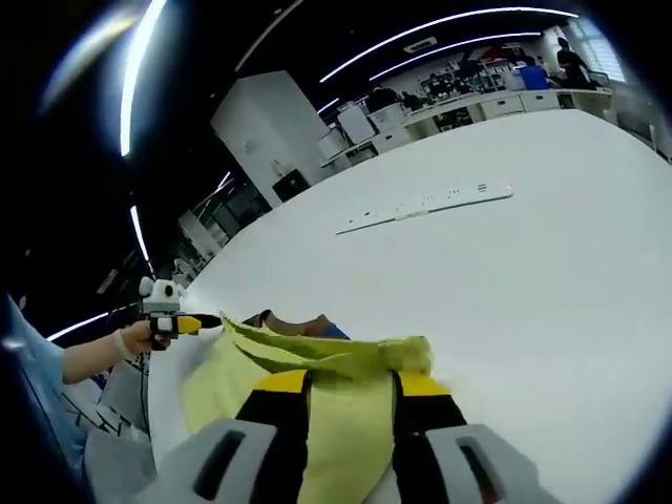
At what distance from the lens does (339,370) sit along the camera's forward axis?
129 mm

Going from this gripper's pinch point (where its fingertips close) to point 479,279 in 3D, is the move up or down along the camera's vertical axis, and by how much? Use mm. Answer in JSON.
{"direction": "up", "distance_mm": 46}

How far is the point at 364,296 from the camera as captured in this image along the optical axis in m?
0.226

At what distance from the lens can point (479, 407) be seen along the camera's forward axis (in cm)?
9.2

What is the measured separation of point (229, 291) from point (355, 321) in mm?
457

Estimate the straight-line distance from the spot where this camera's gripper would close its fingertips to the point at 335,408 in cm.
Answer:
4.2

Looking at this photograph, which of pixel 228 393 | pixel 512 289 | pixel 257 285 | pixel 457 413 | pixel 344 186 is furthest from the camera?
pixel 344 186

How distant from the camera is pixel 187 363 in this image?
352 millimetres

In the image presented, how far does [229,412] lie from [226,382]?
58 millimetres

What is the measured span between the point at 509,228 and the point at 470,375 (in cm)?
14.7

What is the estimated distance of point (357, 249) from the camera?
30.7 cm

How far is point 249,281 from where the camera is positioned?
19.00 inches

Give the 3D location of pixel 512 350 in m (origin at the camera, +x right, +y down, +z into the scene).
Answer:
(0.104, 0.052, 0.104)

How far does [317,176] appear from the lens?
2592 millimetres

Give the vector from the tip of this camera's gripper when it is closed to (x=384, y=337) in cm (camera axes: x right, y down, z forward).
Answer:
(2.0, 0.2, 4.7)

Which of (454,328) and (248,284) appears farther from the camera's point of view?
(248,284)

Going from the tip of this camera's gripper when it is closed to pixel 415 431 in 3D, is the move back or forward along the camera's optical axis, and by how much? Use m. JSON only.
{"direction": "back", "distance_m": 0.069}

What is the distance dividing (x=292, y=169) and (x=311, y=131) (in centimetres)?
69.5

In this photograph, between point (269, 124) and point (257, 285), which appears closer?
point (257, 285)

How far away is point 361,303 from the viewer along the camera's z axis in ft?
0.724

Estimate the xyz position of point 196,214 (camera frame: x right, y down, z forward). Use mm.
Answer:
(-3895, -1386, 4689)

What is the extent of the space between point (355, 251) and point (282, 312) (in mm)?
131

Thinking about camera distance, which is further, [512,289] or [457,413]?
[512,289]

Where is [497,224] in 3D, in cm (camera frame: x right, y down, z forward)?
(15.4, -4.5, 18.7)

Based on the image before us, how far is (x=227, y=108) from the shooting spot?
2139mm

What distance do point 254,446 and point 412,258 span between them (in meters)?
0.216

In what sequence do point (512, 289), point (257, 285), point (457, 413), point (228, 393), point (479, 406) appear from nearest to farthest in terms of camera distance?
point (457, 413) → point (479, 406) → point (512, 289) → point (228, 393) → point (257, 285)
